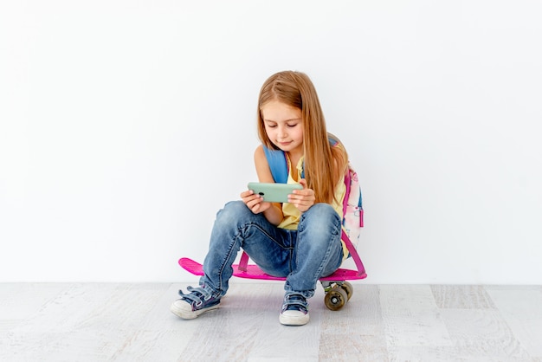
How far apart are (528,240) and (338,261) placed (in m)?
0.59

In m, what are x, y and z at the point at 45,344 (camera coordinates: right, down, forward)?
(-0.53, 0.38, 1.98)

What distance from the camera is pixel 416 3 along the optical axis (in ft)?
7.62

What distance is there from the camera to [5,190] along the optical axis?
2.54 m

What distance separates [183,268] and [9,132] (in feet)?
2.17

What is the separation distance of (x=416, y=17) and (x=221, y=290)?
92 cm

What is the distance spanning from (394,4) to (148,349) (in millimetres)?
1142

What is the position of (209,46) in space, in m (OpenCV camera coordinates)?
(-0.17, -0.38, 2.40)

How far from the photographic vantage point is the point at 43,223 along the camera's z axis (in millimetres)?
2543

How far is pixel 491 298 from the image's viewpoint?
2.29 metres

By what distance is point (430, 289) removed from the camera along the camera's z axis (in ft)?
7.82

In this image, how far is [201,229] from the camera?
8.20ft

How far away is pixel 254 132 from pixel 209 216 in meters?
0.28

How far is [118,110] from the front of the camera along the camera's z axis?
2.46 meters

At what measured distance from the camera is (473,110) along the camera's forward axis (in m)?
2.36

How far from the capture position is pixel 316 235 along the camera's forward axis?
209 cm

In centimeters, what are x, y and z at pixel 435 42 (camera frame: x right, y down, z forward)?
(45, -38, 234)

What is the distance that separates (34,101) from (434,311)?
130 cm
